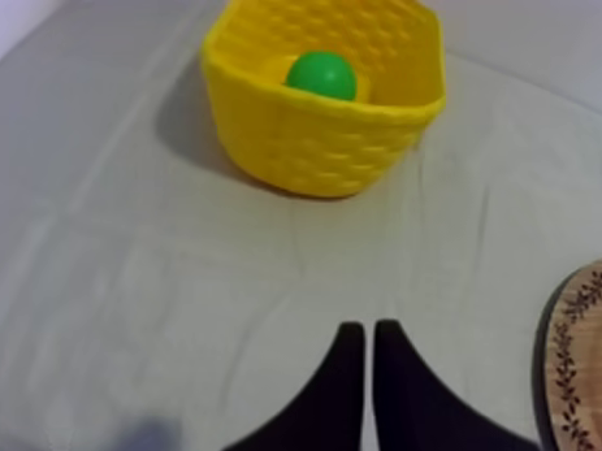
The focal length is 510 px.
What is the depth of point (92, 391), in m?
0.294
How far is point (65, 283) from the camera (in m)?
0.336
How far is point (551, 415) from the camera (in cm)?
35.3
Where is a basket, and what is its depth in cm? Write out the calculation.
Position in the image: (316, 137)
Edges: (209, 99), (444, 99)
Apparent size = 444 − 209 = 235 px
Real size ≈ 18.2 cm
Depth = focal length × real size ÷ apparent size = 510 × 18.2 ÷ 235 = 39.5 cm
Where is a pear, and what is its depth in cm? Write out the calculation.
Position in the image: (321, 76)
Edges: (292, 65), (355, 81)
Apparent size = √((355 − 292)² + (81 − 65)²) = 65 px
Real size ≈ 6.0 cm
Depth = focal length × real size ÷ apparent size = 510 × 6.0 ÷ 65 = 47.1 cm
